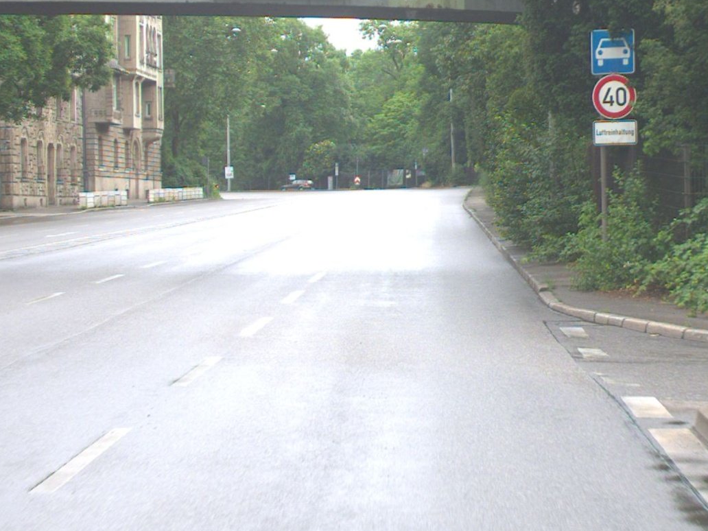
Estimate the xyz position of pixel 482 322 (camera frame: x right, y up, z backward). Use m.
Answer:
(1.41, -0.63, -25.81)

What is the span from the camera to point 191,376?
18.5 m

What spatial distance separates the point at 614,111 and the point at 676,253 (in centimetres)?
220

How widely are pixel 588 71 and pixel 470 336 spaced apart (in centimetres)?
916

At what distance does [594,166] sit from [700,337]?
1462 cm

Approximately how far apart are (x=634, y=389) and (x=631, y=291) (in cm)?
1250

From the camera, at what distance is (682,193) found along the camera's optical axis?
34907mm

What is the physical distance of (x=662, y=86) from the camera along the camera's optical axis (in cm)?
3125

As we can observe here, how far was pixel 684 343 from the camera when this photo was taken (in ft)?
76.6

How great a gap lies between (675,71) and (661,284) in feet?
9.23

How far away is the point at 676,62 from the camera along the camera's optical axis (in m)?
29.4

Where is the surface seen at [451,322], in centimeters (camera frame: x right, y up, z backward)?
(107, -62, -2578)

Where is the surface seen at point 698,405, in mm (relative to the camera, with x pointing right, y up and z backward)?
(2409, -970, -16370)

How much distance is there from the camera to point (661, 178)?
30.1 m

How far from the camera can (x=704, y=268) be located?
29.1 meters

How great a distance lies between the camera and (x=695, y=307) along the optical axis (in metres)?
27.0

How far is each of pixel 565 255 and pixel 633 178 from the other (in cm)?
356

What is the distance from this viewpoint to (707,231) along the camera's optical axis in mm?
29284
